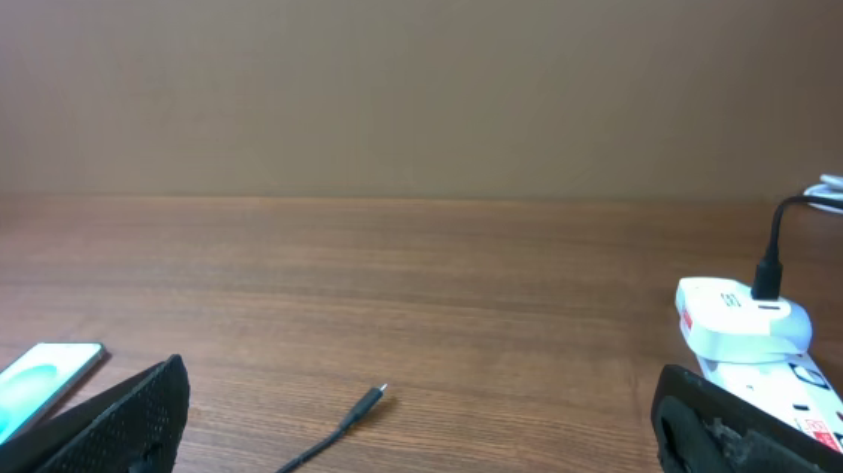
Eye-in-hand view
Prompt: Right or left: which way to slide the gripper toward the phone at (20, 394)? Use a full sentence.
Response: In this image, the phone at (20, 394) sits on the gripper's left.

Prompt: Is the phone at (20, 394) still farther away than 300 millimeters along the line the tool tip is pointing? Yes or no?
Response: No

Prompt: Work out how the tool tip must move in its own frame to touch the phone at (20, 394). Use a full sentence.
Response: Measured from the fingertips in the gripper's frame, the phone at (20, 394) lies 299 millimeters left, 201 millimeters down and 192 millimeters forward.

